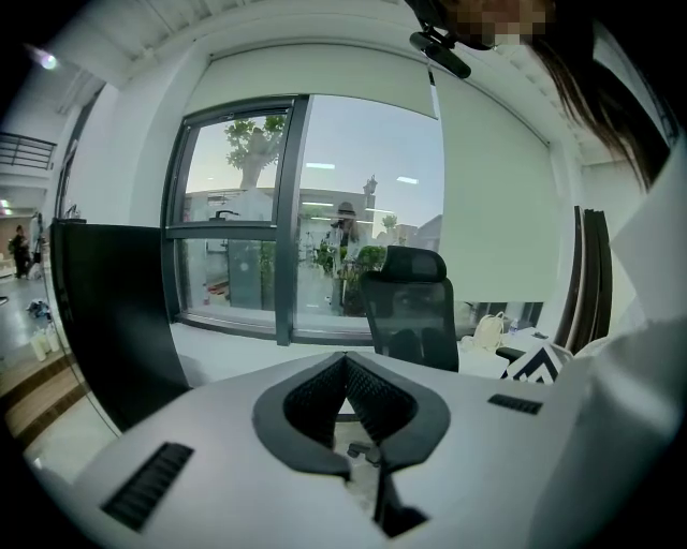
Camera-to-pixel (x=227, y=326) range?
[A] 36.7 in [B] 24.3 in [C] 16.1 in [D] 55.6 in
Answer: A
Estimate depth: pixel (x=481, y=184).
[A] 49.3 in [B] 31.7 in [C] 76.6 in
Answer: B
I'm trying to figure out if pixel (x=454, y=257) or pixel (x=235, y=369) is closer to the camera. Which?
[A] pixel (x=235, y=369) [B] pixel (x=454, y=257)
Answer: A
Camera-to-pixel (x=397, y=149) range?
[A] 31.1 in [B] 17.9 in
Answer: A
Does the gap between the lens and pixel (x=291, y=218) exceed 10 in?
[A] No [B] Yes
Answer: B
